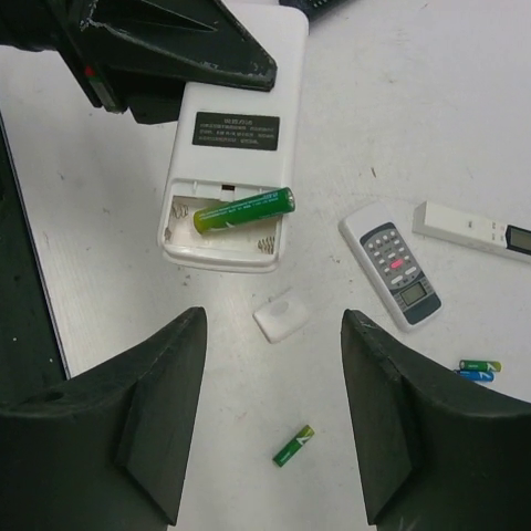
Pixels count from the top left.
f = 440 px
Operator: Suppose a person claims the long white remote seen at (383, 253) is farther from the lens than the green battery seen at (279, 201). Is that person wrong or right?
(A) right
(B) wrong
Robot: A
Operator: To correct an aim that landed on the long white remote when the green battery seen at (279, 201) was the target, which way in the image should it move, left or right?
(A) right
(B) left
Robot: B
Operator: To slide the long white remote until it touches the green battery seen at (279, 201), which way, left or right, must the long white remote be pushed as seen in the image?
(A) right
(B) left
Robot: B
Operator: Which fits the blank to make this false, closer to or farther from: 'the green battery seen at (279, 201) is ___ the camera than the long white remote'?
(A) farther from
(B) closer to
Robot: A
